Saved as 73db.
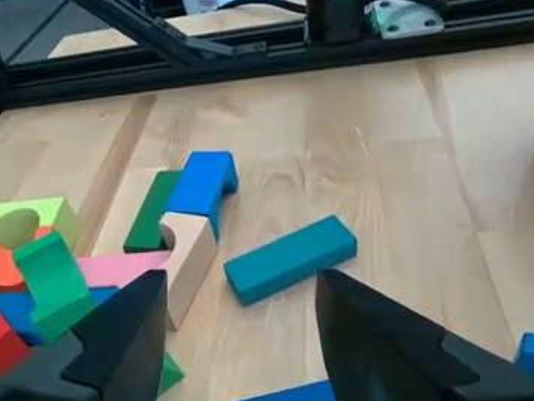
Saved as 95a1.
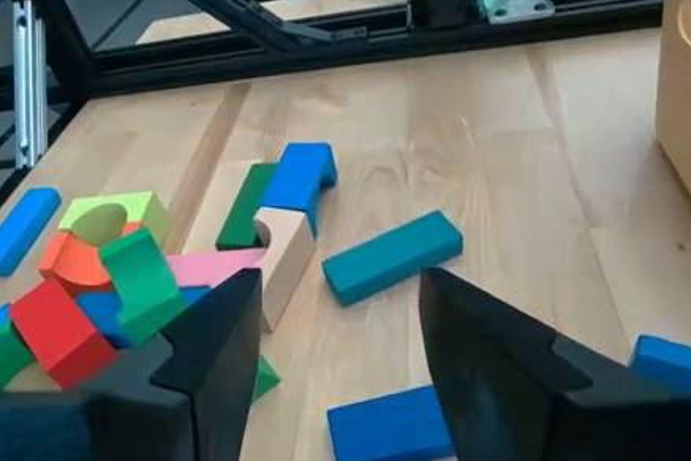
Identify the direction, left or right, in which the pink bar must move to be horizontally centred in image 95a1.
Right.
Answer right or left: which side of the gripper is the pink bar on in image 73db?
Left.
